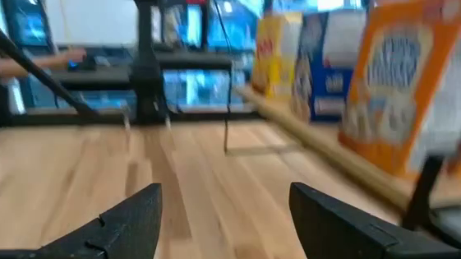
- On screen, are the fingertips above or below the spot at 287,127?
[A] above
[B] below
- [B]
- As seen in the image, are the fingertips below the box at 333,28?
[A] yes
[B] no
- [A]
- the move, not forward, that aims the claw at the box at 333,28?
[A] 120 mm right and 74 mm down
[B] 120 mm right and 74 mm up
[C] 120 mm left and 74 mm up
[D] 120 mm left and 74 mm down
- [B]
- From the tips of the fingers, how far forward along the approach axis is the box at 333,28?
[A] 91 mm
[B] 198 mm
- [B]
